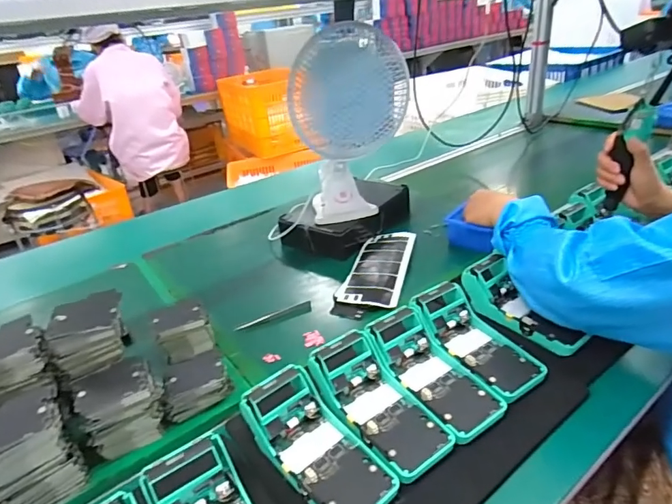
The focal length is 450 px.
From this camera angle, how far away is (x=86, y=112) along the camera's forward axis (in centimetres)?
220.5

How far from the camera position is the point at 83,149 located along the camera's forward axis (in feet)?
8.408

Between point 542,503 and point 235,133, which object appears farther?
point 235,133

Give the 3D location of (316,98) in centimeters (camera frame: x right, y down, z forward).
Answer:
(-3.3, -26.1, 76.3)

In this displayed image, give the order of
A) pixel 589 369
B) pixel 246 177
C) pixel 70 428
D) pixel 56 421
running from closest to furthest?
pixel 56 421, pixel 70 428, pixel 589 369, pixel 246 177

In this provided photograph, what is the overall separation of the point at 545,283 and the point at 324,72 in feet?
1.564

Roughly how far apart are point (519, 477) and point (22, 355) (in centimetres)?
51.7

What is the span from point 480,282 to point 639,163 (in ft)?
1.014

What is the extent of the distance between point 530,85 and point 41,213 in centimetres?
181.8

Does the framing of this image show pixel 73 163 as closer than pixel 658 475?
No

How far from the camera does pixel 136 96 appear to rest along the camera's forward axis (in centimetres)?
208.8

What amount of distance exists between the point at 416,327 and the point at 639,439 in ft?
1.213

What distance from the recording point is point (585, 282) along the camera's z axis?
48.2 centimetres

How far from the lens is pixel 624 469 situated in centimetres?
61.8

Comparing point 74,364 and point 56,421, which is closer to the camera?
point 56,421

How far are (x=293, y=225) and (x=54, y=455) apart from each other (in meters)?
0.515

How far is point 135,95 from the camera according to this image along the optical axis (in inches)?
82.02

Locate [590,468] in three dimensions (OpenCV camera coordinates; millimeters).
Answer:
(250, 213, 441)

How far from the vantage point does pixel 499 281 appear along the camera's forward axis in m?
0.647

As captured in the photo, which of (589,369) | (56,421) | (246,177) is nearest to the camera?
(56,421)

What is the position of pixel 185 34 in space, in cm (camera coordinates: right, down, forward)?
(-84.2, -122.0, 251.8)

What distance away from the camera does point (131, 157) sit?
2.217 metres

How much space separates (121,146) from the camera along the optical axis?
7.181ft
